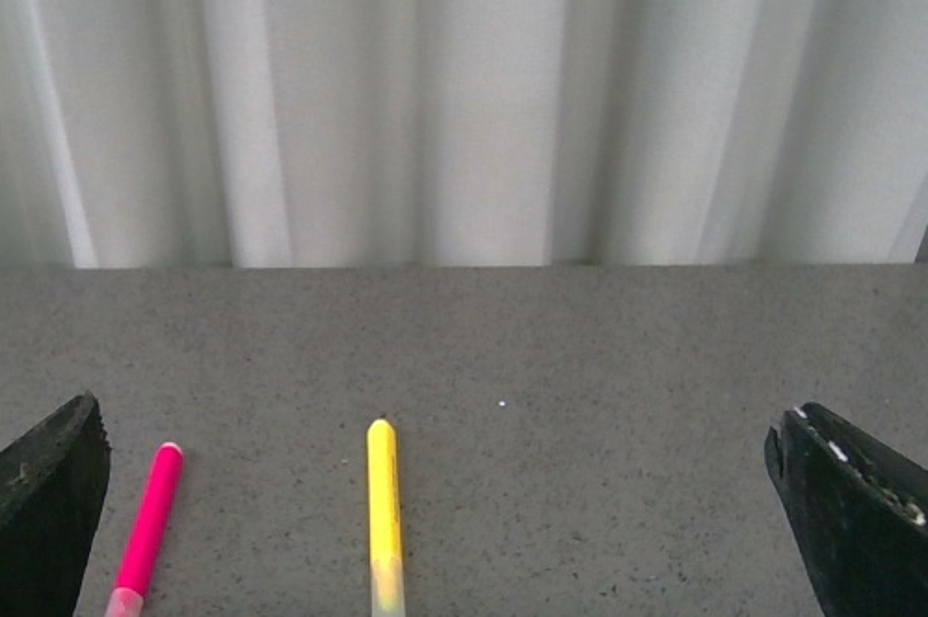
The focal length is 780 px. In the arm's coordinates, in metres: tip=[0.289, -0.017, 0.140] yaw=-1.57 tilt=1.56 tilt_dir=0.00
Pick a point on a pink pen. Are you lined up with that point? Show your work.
Pink pen: pixel (121, 614)
Spot straight below the gripper: below the picture
Gap right in the picture: about -0.136 m
Gap up in the picture: about 0.142 m
Picture right, in the arm's axes = (cos(yaw), sin(yaw)) = (cos(-1.57), sin(-1.57)) = (0.001, -1.000)
Picture up, in the arm's axes = (-sin(yaw), cos(yaw)) = (1.000, 0.001)
Move = gap right * picture right + gap up * picture up = -0.136 * (0.001, -1.000) + 0.142 * (1.000, 0.001) = (0.142, 0.136) m
Target = tip + move = (0.289, -0.017) + (0.142, 0.136) = (0.431, 0.119) m
Length of the move = sqrt(0.142^2 + 0.136^2) = 0.197 m
Lined up (within 0.02 m)? 0.197 >= 0.02, so no
